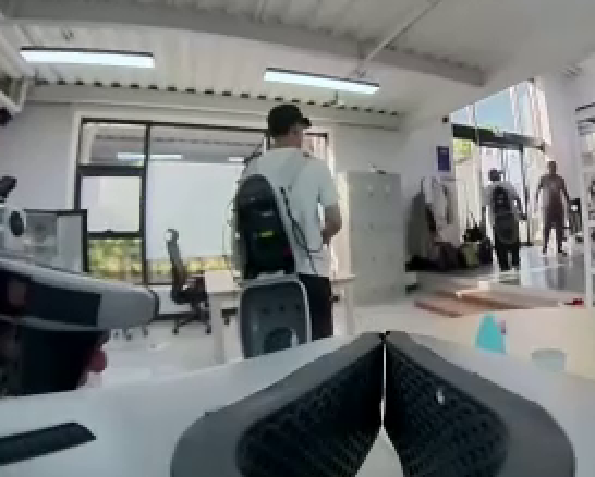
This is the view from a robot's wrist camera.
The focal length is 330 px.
Taking depth into account, what's the distance between point 158,186 and point 297,194? No need to be exact.

Roughly 3.5 m.

Taking depth into account, what's the distance between point 214,314 and point 103,70? No need to be exact.

Roughly 3.2 m.

Taking depth into account, what's the distance between point 515,295 and point 216,229? No need to be exact.

Roughly 3.9 m.

Check which of point 323,16 and point 297,194 is farther from the camera.

Point 323,16 sits farther back.

